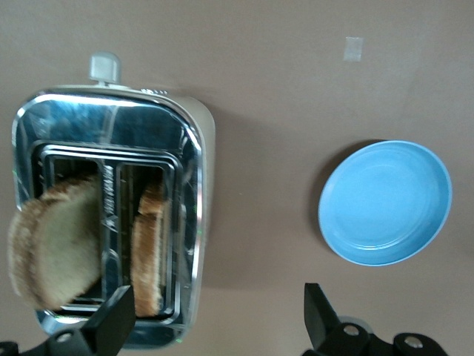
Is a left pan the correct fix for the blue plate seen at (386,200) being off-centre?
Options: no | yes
no
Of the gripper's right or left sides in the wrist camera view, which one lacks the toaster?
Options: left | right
right
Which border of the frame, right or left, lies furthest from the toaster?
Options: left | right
right
